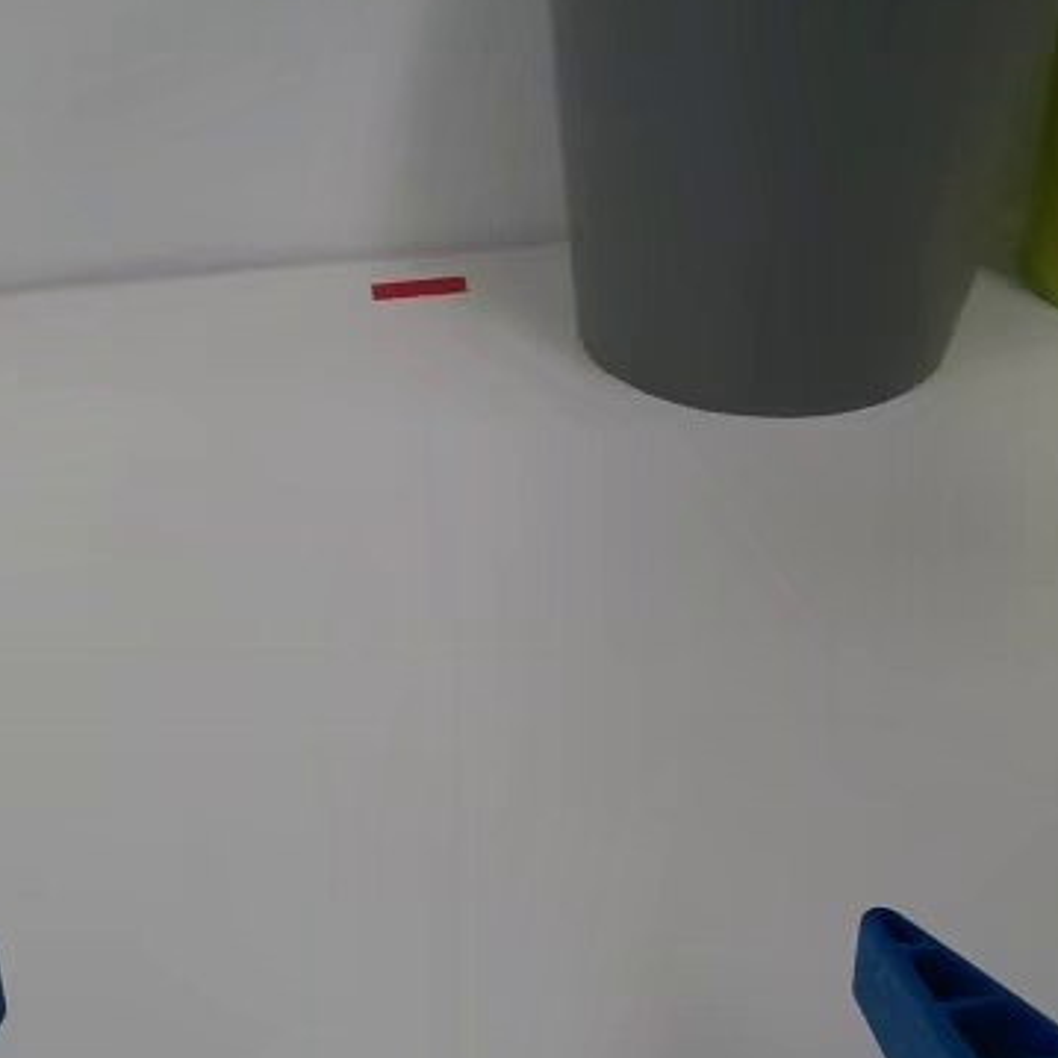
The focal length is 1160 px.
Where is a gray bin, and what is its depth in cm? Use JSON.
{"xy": [814, 33], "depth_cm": 35.5}
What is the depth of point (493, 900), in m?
0.279
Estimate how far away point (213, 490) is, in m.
0.431
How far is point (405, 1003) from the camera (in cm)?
25.8
